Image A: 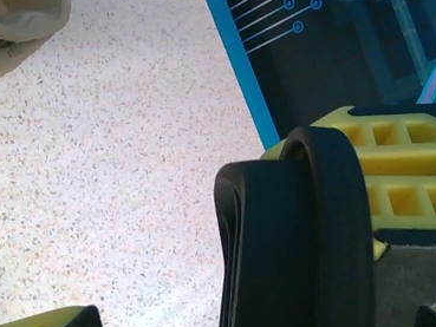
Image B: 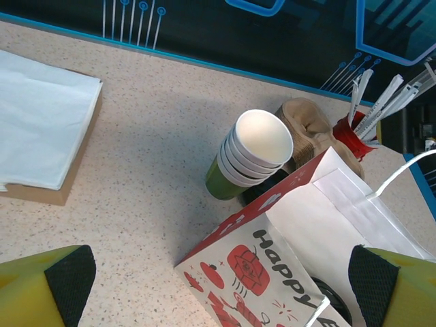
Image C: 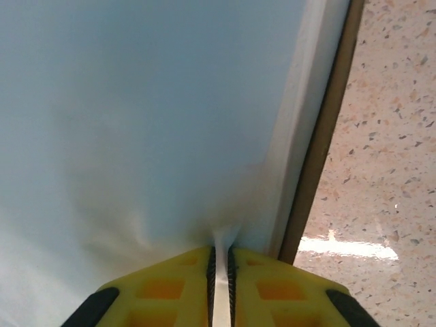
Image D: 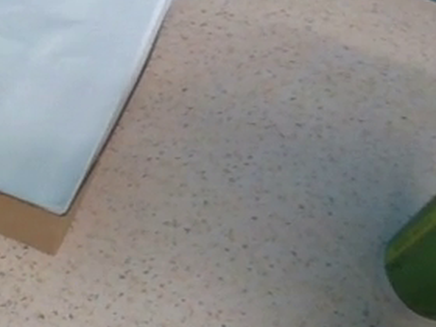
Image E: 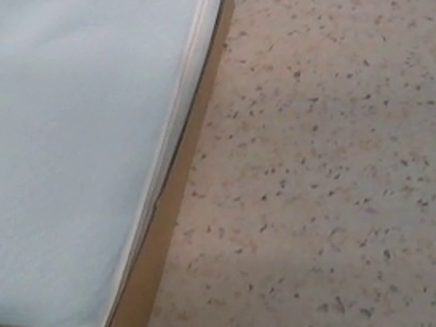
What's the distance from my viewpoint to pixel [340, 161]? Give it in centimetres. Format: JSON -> {"value_cm": 25.5}
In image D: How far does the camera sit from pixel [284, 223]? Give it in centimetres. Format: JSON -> {"value_cm": 43.8}
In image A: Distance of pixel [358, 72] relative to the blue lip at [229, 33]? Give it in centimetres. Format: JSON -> {"value_cm": 20.7}
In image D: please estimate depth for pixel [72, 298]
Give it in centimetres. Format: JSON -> {"value_cm": 36.4}
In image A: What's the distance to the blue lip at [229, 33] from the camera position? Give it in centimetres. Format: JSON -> {"value_cm": 70.9}
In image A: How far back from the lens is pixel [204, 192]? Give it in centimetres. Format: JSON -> {"value_cm": 55.6}
